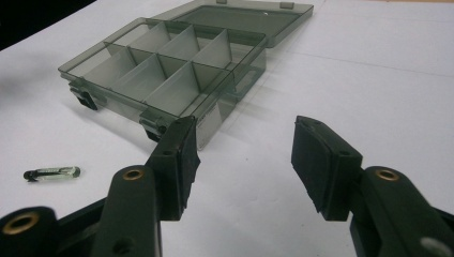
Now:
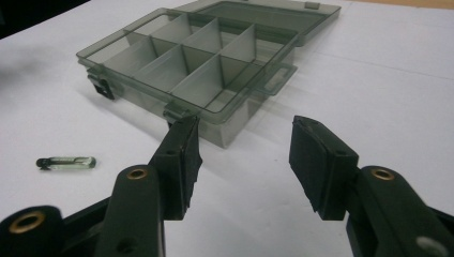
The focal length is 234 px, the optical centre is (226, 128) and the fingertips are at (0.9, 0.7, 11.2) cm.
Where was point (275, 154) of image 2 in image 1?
[247, 154]
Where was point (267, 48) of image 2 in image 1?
[241, 50]
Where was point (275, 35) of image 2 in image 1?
[247, 38]
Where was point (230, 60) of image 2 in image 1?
[202, 66]
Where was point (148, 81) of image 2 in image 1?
[125, 92]
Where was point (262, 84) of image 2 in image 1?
[232, 86]
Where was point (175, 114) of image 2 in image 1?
[149, 121]
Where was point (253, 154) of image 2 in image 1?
[226, 154]
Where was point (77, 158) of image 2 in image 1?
[62, 168]
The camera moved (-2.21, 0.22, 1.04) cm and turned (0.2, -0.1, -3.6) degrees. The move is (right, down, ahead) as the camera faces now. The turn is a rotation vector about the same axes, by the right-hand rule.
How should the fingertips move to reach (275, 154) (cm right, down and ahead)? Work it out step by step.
In image 1: (247, 154)
Lens distortion: small
Without the rotation = (247, 154) rotated by (-0.2, 0.1, 3.6) degrees = (246, 156)
Shift in x = 246 − 275 = -29 px
Pixels from centre = 246 − 226 = 20 px
Depth = (focal length × move right − pixels from centre × move ahead) ÷ shift = (234 × (-2.21) − 20 × 1.04) ÷ (-29) = (-517.14 − 20.8) ÷ (-29) = -537.94 ÷ (-29) = 18.5 cm
Right of the camera = (x − centre x) × depth ÷ focal length = (275 − 226) × 18.5 ÷ 234 = 3.9 cm
Down from the camera = (y − centre y) × depth ÷ focal length = (154 − 128) × 18.5 ÷ 234 = 2.1 cm
Offset = (right, down, depth) − fingertips = (3.9, 2.1, 18.5) − (0.9, 0.7, 11.2) = (3.0, 1.4, 7.3) cm
Between the fingers? no
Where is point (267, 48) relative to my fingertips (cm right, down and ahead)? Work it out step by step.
In image 1: (241, 50)
Lens distortion: small
Without the rotation = (241, 50) rotated by (-0.2, 0.1, 3.6) degrees = (246, 52)
Shift in x = 246 − 267 = -21 px
Pixels from centre = 246 − 226 = 20 px
Depth = (focal length × move right − pixels from centre × move ahead) ÷ shift = (234 × (-2.21) − 20 × 1.04) ÷ (-21) = (-517.14 − 20.8) ÷ (-21) = -537.94 ÷ (-21) = 25.6 cm
Right of the camera = (x − centre x) × depth ÷ focal length = (267 − 226) × 25.6 ÷ 234 = 4.5 cm
Down from the camera = (y − centre y) × depth ÷ focal length = (48 − 128) × 25.6 ÷ 234 = -8.8 cm
Offset = (right, down, depth) − fingertips = (4.5, -8.8, 25.6) − (0.9, 0.7, 11.2) = (3.6, -9.5, 14.4) cm
Between the fingers? no
